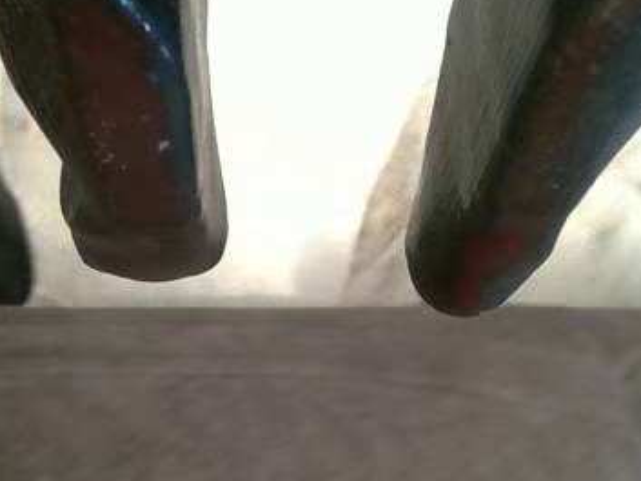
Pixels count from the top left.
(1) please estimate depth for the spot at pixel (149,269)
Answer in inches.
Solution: 3.4 inches
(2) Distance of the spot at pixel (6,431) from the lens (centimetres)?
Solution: 22.5 centimetres
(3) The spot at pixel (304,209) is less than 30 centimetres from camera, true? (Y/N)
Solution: N
